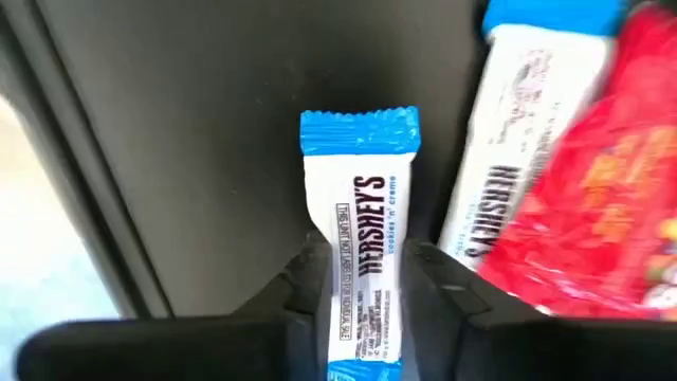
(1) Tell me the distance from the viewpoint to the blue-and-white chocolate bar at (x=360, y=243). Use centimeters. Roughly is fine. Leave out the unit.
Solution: 10
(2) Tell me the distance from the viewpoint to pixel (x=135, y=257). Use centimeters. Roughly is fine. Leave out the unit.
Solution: 13
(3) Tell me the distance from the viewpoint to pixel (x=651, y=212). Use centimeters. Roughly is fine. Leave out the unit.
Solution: 9
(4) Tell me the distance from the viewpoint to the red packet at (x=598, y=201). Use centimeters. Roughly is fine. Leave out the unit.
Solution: 10
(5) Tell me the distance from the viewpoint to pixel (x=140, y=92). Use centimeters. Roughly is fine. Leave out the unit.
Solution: 11
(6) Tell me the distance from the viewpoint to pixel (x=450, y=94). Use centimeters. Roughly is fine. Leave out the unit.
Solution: 10
